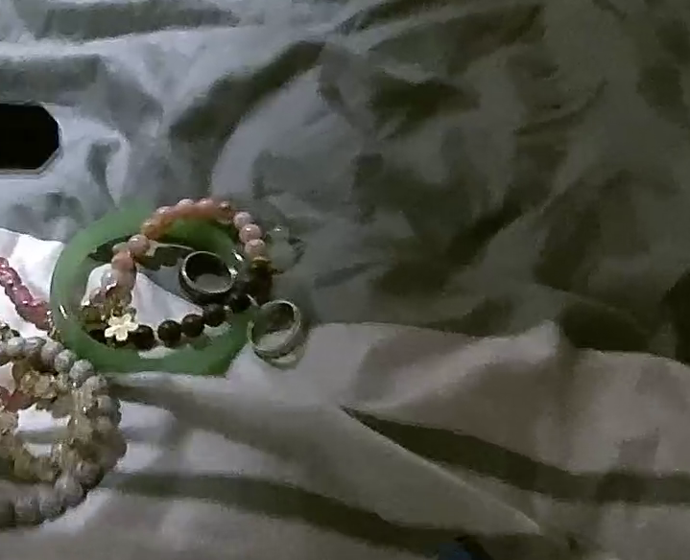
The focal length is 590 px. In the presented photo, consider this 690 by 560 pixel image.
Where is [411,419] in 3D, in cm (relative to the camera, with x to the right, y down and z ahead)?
(2.0, 3.9, 16.5)

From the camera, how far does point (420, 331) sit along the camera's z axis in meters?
0.186

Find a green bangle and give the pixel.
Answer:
(204, 360)

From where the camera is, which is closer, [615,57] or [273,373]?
[273,373]

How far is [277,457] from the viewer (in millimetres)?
161

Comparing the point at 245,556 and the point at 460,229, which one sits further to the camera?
the point at 460,229

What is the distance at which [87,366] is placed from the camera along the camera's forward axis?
0.176 metres

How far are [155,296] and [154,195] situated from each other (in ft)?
0.158

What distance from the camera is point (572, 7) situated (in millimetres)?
334

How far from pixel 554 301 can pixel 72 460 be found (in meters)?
0.166

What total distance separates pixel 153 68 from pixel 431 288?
0.498ft

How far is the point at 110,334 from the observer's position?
18.7cm

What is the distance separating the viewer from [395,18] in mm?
316

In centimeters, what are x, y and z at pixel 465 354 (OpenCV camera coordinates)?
(3.7, 2.1, 17.8)

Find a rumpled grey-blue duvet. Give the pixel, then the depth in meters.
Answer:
[385,46], 0.294 meters

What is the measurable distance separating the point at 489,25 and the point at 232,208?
0.674 feet

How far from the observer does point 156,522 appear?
0.147 metres

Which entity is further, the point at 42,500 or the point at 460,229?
the point at 460,229

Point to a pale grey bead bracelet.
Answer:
(21, 493)

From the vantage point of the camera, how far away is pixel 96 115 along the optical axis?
0.254 m
